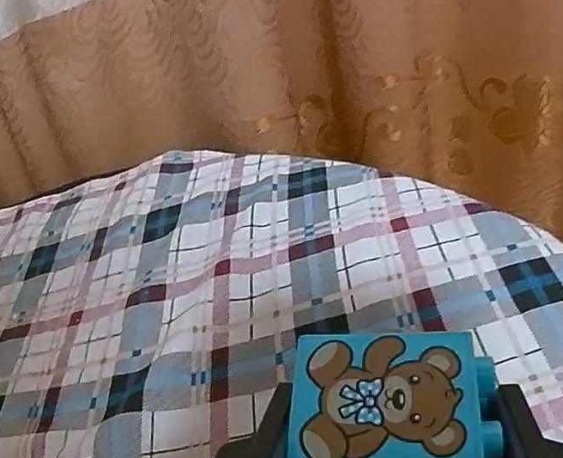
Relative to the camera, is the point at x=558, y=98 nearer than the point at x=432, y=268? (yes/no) No.
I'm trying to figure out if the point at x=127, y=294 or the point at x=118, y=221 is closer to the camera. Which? point at x=127, y=294
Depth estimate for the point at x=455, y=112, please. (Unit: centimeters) 46.1
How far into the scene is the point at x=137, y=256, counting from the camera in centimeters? 26.5
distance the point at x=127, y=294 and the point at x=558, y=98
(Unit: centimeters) 40.4
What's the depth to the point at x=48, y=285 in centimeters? 27.1
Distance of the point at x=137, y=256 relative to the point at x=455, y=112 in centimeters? 32.7
